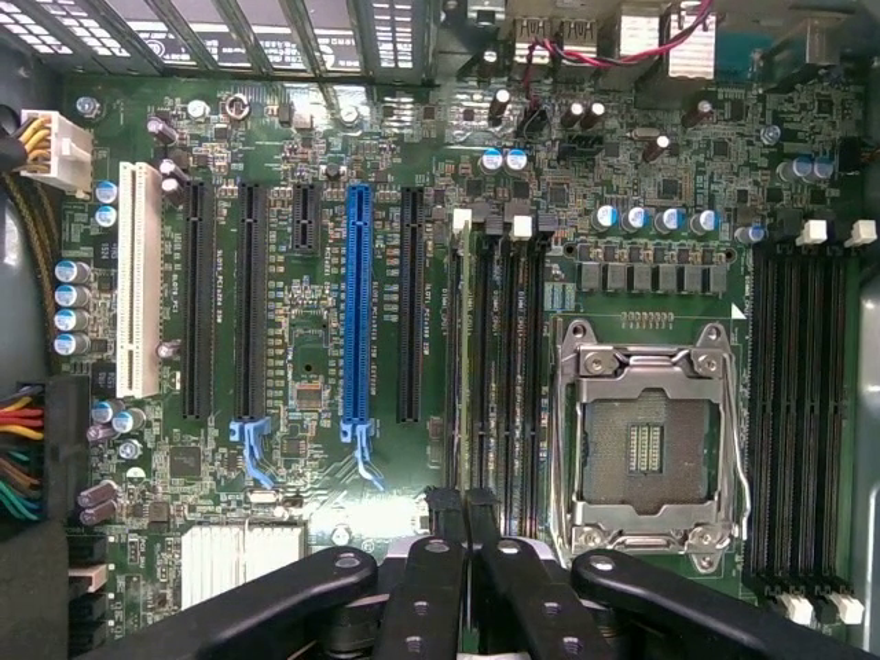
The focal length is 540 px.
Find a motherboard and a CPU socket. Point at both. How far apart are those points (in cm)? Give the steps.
Motherboard: pixel (374, 301), depth ≈ 21.6 cm
CPU socket: pixel (646, 470), depth ≈ 21.9 cm
Difference in the image plane ≈ 13.0 cm
Depth difference = 21.9 - 21.6 = 0.3 cm
Total distance = √(difference in the image plane² + depth difference²) = √(13.0² + 0.3²) = 13.0 cm
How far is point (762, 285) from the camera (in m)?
0.220
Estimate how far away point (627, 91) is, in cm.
21.8
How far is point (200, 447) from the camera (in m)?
0.213
